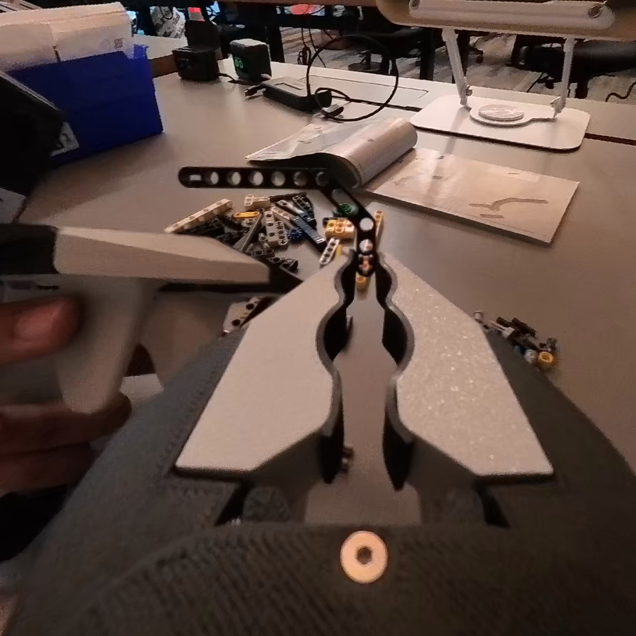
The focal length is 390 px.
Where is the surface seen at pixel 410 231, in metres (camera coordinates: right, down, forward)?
(0.086, -0.078, 0.332)

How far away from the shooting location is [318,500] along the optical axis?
0.186 metres

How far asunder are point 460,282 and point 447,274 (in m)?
0.012

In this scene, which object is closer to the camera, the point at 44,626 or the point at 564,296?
the point at 44,626

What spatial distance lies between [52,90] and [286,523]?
55.1 cm

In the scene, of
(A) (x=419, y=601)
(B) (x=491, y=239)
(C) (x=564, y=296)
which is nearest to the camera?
(A) (x=419, y=601)

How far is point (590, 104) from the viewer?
0.524 meters

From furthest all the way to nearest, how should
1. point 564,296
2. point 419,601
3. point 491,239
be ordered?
point 491,239
point 564,296
point 419,601

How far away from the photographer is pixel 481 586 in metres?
0.047

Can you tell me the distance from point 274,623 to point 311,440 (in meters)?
0.027

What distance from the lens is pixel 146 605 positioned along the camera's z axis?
0.051 metres

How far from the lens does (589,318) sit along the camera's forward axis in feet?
0.782

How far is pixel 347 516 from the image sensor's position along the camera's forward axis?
18.0 cm

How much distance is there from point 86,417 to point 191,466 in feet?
0.439

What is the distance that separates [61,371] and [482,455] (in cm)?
13.6

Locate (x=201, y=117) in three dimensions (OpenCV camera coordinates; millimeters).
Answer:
(-170, -309, 598)

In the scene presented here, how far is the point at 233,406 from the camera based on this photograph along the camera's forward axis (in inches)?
3.11

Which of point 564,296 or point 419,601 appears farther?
point 564,296

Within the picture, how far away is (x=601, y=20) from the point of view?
0.313 m

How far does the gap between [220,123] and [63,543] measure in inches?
23.94

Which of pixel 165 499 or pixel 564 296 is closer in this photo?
pixel 165 499

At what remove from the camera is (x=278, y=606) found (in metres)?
0.049

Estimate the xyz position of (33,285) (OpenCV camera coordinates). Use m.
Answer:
(-0.095, -0.012, 0.147)
